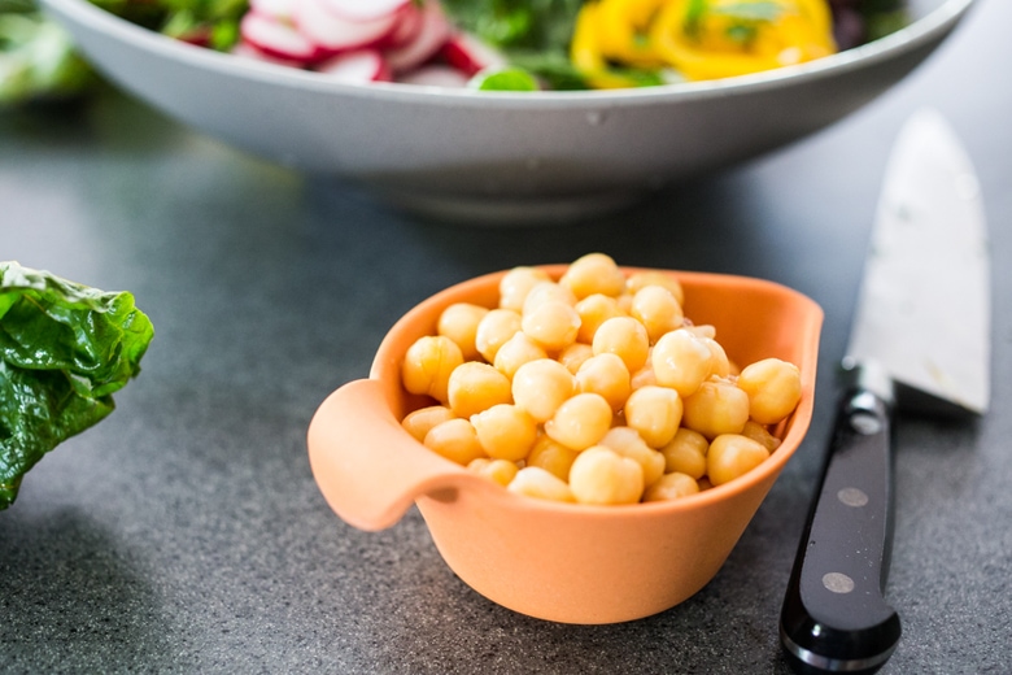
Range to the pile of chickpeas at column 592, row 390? 11 inches.
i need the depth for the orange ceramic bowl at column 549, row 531 10 inches.
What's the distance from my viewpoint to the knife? 13 inches.
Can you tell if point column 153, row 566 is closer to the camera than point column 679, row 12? Yep.
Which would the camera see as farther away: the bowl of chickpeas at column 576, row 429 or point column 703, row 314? Point column 703, row 314.
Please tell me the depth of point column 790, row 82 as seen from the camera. 14 inches.
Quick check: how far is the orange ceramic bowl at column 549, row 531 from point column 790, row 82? 6 inches.
